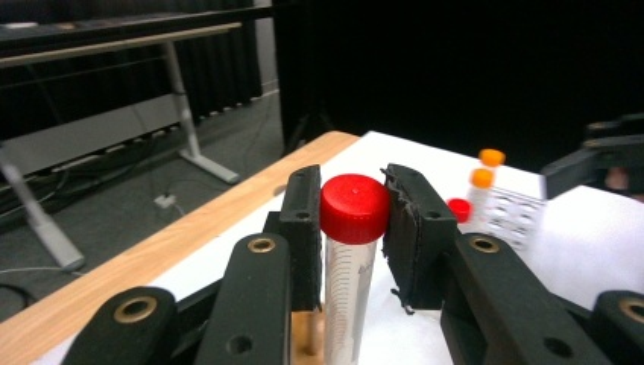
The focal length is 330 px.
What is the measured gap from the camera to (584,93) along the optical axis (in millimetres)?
802

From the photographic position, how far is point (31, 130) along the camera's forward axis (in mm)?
1578

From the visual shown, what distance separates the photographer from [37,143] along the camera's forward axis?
1.329 metres

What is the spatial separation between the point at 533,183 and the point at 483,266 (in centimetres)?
54.2

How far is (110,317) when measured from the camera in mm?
54

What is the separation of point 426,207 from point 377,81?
1284 mm

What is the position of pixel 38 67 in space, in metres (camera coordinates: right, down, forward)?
(-1.322, -0.538, 1.528)

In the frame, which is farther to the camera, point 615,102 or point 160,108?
point 160,108

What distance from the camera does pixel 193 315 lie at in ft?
0.210

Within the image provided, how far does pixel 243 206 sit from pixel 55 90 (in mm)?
1679

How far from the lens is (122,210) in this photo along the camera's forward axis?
152.1cm

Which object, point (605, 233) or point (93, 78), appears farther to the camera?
point (93, 78)

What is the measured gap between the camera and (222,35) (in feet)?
7.436

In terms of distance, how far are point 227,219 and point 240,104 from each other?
2264mm

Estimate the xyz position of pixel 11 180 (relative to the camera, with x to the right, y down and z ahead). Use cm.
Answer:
(-118.7, -1.1, 125.2)

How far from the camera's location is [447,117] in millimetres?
1110

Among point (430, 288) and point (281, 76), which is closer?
point (430, 288)
